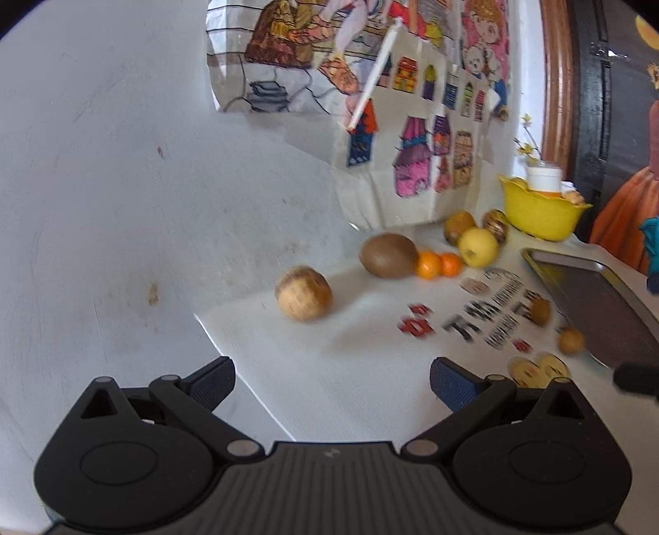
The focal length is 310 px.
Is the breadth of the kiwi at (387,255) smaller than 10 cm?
Yep.
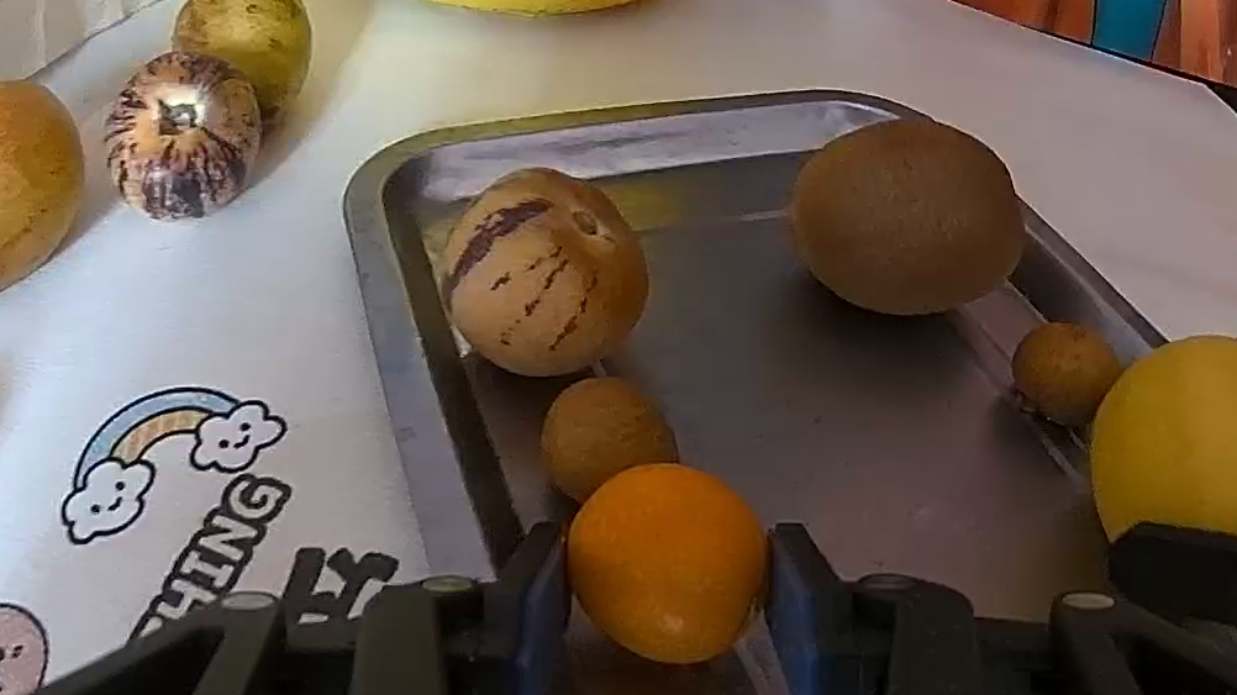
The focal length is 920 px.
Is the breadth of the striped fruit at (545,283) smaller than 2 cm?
Nope.
